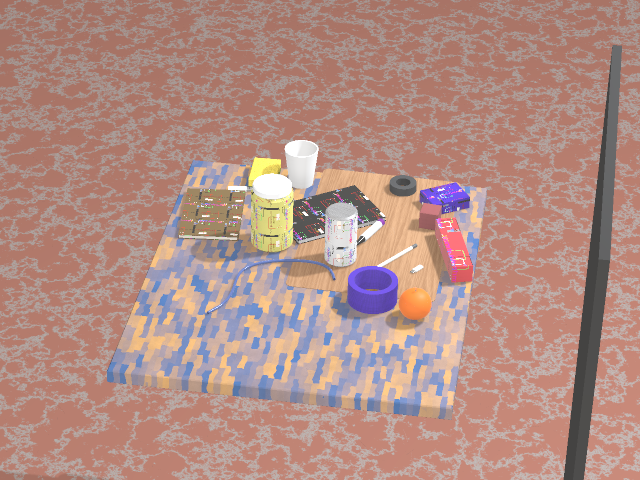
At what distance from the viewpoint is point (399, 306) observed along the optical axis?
3857 millimetres

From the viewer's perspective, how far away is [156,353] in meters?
3.763

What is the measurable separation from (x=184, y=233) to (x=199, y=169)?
27.5cm

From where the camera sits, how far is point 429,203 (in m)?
4.188

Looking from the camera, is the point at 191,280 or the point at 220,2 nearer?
the point at 191,280

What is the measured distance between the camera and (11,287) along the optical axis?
5.467m

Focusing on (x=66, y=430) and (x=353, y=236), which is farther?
(x=66, y=430)

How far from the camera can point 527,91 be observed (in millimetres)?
6460

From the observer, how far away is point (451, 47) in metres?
6.711

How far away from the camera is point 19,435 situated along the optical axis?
4924mm

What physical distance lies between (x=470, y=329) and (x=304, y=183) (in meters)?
1.220

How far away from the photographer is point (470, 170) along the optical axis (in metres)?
6.034

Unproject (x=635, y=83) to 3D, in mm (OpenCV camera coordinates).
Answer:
(1060, -526, 6518)

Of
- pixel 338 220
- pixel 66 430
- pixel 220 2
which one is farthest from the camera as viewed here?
pixel 220 2

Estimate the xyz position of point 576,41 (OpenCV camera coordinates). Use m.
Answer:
(0.894, -0.692, 6.764)

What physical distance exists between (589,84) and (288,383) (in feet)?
10.106

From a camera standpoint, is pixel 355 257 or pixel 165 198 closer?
pixel 355 257

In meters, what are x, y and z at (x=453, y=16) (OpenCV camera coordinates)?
(0.475, -0.795, 6.907)

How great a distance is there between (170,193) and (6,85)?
0.879 metres

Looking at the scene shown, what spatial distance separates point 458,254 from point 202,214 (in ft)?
1.866

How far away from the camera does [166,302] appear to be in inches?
153.76

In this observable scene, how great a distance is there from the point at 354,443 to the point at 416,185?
0.922 metres

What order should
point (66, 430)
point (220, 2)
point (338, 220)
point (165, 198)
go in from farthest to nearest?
point (220, 2), point (165, 198), point (66, 430), point (338, 220)
